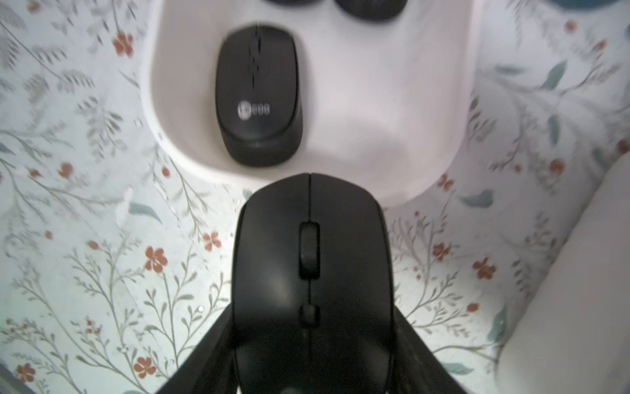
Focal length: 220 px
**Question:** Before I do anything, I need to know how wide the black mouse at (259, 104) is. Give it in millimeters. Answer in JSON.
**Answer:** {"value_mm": 56}

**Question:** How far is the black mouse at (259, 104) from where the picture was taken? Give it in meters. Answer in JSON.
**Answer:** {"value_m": 0.144}

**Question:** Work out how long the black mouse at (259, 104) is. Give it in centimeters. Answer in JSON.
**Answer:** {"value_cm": 9.6}

